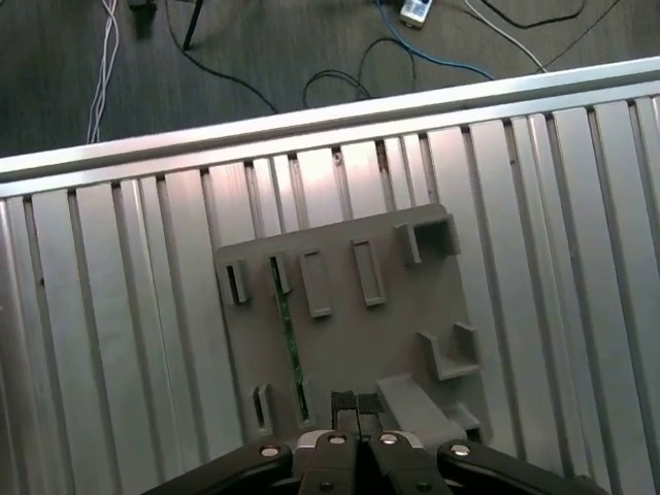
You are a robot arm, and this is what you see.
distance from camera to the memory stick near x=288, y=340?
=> 0.331 m.
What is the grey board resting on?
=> It is resting on a silver metal surface with long parallel grooves.
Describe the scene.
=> A black gripper reaches over a grey board with raised holders, one pair of which holds a thin green strip. The board sits on a ribbed silver metal surface. Beyond its edge, several cables lie on a dark floor.
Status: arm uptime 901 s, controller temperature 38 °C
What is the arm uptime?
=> 901 s
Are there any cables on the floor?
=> Yes, several cables are lying on the floor.
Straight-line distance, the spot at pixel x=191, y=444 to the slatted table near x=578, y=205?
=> 0.408 m.
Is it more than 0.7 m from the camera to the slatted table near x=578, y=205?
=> Nope.
